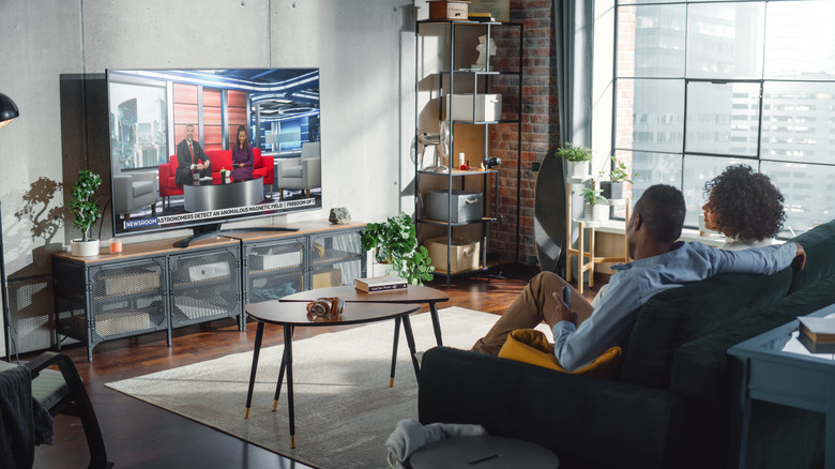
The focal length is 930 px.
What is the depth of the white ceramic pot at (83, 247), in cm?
519.1
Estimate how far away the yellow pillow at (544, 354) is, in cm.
286.3
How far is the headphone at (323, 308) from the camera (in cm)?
396.9
